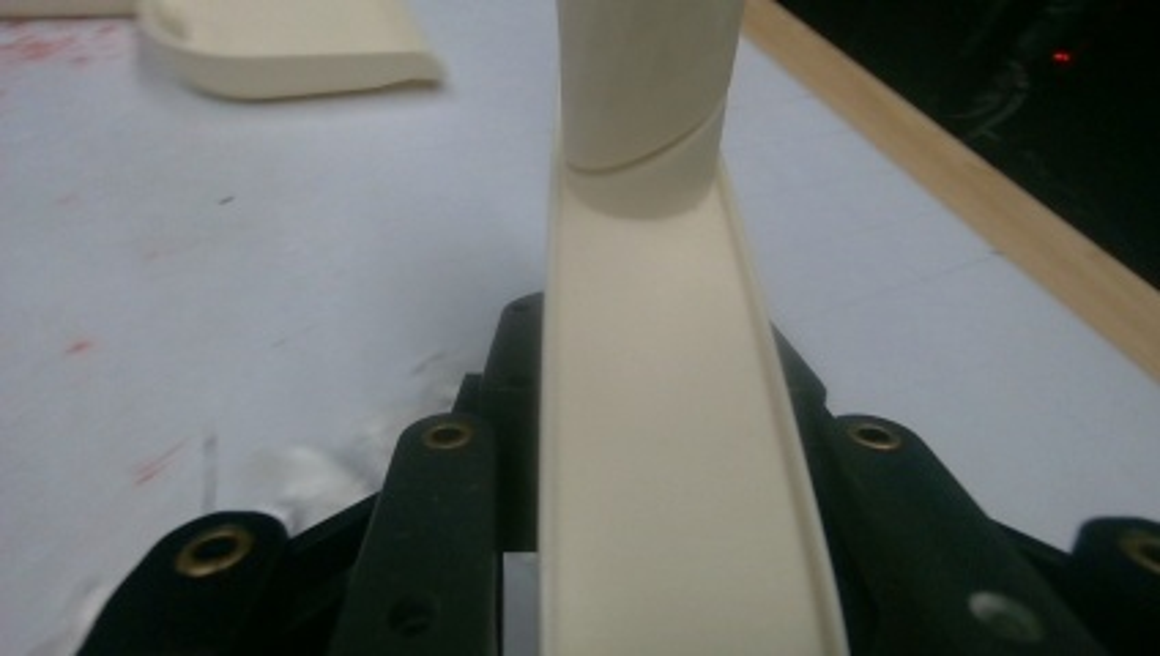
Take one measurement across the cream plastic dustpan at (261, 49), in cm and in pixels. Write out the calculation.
Physical span ≈ 10.1 cm
Opposite edges: (165, 49), (428, 49)
Apparent span = 428 − 165 = 263 px
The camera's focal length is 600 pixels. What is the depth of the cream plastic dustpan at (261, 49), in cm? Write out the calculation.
Distance = focal length × physical span ÷ apparent span = 600 × 10.1 ÷ 263 = 23.0 cm
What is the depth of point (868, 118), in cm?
32.8
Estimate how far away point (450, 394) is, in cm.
16.0
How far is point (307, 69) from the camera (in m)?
0.222
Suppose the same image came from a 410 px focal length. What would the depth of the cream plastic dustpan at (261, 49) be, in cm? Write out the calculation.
Distance = focal length × physical span ÷ apparent span = 410 × 10.1 ÷ 263 = 15.7 cm
